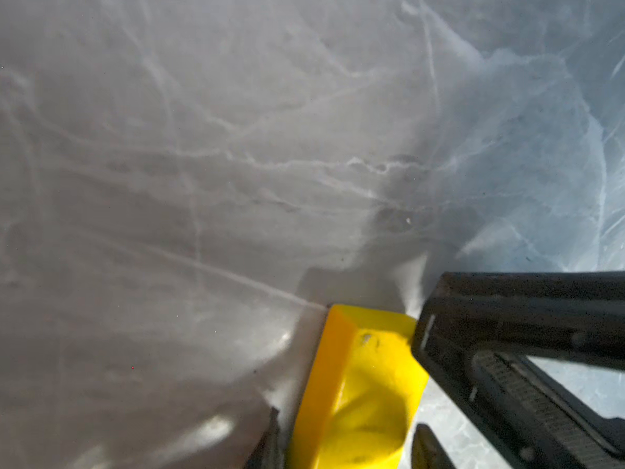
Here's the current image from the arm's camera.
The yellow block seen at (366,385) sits 2 cm from the gripper's fingertips.
